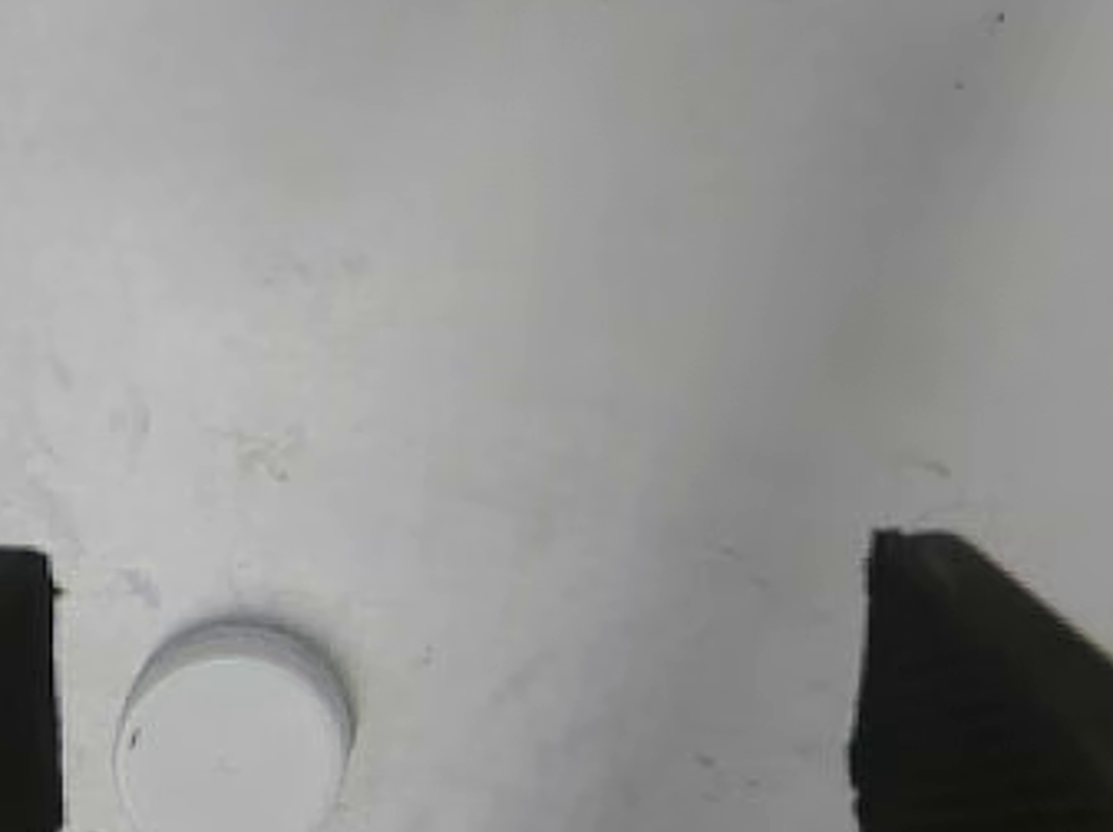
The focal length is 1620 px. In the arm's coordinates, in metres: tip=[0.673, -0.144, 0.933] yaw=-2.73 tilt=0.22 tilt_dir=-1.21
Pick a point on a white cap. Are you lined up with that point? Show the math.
White cap: at (236, 718)
Spot straight below the gripper: (440, 289)
Error right in the image ≈ -0.034 m
Error up in the image ≈ -0.071 m
Image right, in the arm's axes = (cos(yaw), sin(yaw)) = (cos(-2.73), sin(-2.73)) = (-0.916, -0.400)
Image up, in the arm's axes = (-sin(yaw), cos(yaw)) = (0.400, -0.916)
Move = error right · image right + error up · image up = -0.034 · (-0.916, -0.400) + (-0.071) · (0.400, -0.916) = (0.003, 0.079) m
Goal = tip + move = (0.673, -0.144) + (0.003, 0.079) = (0.676, -0.065) m
Distance to move = √(0.003² + 0.079²) = 0.079 m
Lined up (within 0.02 m)? 0.079 ≥ 0.02, so no
